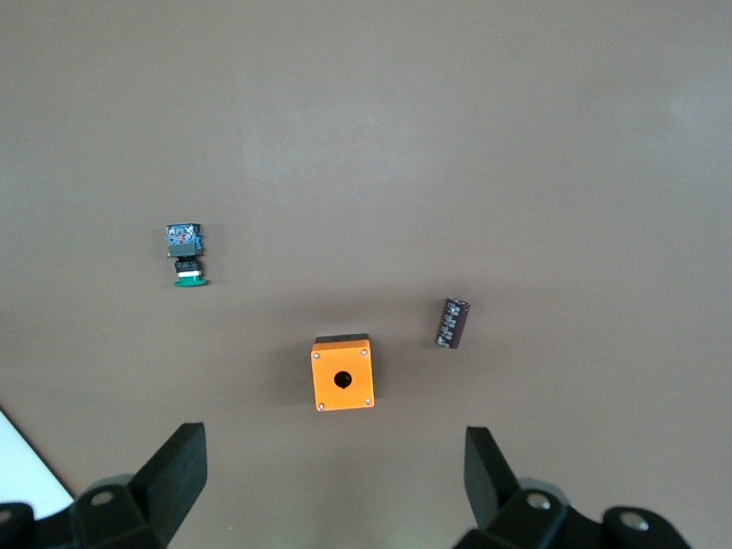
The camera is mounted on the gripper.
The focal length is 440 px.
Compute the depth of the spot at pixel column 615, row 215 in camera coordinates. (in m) Around 0.585m.
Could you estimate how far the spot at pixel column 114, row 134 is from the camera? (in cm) Around 54.9cm.
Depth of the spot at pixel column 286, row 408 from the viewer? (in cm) Around 61.5cm.
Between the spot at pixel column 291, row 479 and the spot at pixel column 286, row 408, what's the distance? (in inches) Around 4.3in.
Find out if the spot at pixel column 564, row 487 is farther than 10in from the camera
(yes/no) Yes.
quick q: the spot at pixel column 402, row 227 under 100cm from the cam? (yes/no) Yes.
